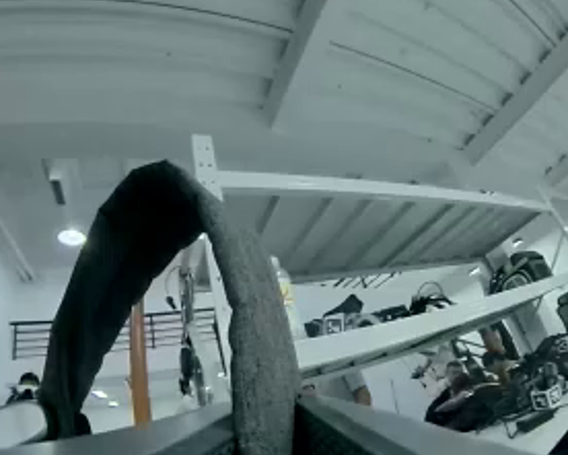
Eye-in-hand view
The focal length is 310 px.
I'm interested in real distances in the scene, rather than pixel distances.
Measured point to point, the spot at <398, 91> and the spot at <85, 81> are 6.0 ft apart.
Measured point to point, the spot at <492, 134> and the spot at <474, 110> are 1.2 ft apart.
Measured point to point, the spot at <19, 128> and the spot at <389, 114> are 7.1 ft apart.
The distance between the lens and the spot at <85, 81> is 4.3 ft.
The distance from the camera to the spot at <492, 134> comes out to 7.8 ft.
